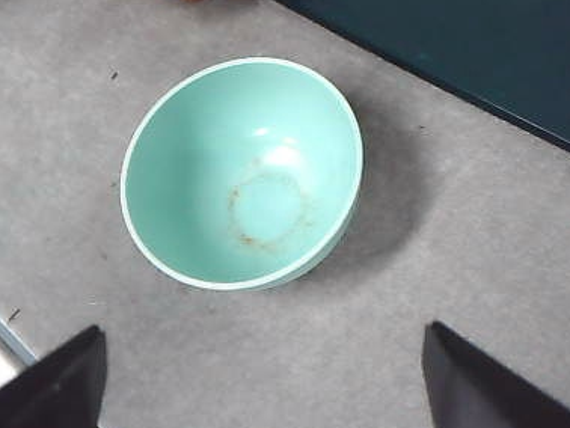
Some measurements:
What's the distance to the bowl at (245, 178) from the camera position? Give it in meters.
Looks like 0.379m.
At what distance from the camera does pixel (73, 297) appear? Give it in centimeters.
It's 38.1cm away.
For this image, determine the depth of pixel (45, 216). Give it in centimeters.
Its depth is about 40.4cm.
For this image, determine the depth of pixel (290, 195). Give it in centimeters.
Its depth is about 37.0cm.
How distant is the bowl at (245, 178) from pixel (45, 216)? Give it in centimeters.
That's roughly 12.5cm.
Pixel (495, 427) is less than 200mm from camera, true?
yes
